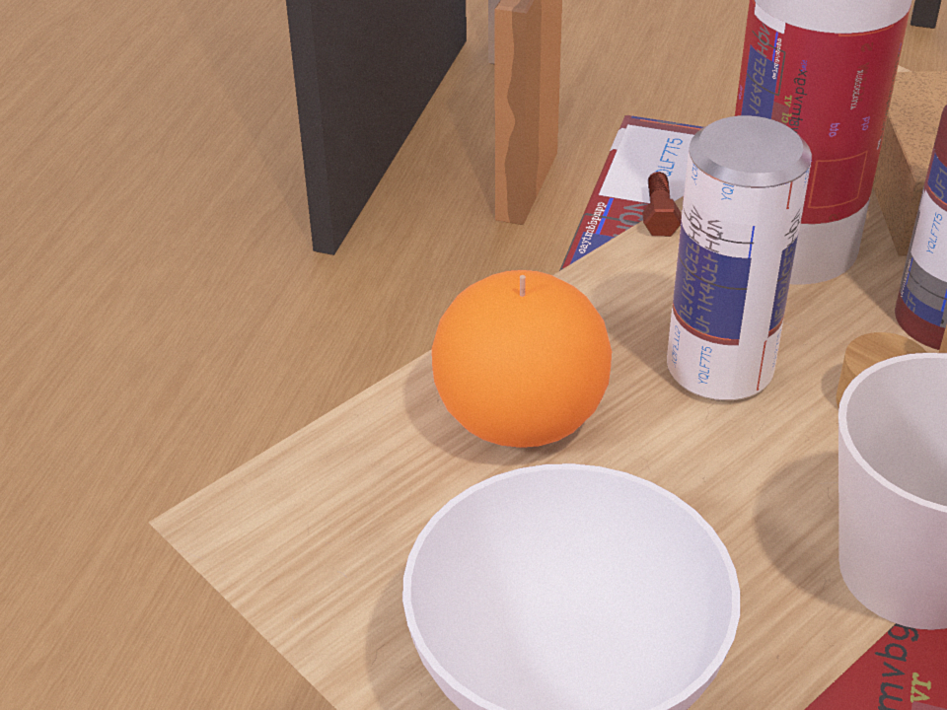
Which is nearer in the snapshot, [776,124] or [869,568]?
[869,568]

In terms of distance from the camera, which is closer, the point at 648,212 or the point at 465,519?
the point at 465,519

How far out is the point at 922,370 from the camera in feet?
1.957

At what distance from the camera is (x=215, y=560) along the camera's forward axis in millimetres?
627

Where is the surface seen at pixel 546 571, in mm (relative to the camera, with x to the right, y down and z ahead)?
(31, 92, 606)

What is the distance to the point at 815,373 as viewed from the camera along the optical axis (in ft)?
2.338

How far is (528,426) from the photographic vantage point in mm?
637

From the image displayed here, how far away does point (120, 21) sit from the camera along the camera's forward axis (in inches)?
109.43

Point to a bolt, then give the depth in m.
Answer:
(661, 207), 0.786 m

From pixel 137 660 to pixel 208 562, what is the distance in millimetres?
1099

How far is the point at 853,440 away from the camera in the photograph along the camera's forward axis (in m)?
0.595

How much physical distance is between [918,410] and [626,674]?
0.168 metres

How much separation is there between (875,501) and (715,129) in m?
0.183

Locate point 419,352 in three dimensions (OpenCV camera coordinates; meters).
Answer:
(-0.077, -0.004, 2.051)

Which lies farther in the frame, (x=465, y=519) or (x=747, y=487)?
(x=747, y=487)

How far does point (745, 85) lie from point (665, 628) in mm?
286

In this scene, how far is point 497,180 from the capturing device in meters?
2.227

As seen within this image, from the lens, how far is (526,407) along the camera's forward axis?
63.0 centimetres
